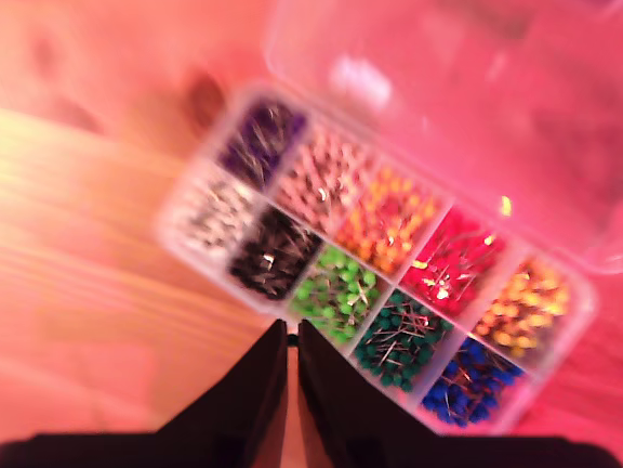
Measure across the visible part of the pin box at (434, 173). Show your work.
Real size ≈ 12.2 cm
Endpoints: (269, 62), (585, 276)
Size in pixels = √((585 − 269)² + (276 − 62)²) = 382 px
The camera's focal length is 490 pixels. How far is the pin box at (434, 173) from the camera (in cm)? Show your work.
Distance = focal length × real size ÷ size in pixels = 490 × 12.2 ÷ 382 = 15.6 cm
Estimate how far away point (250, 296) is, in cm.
16.5
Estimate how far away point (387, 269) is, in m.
0.160
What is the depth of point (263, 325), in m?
0.175
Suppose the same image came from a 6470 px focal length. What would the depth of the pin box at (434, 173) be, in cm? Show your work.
Distance = focal length × real size ÷ size in pixels = 6470 × 12.2 ÷ 382 = 206.6 cm
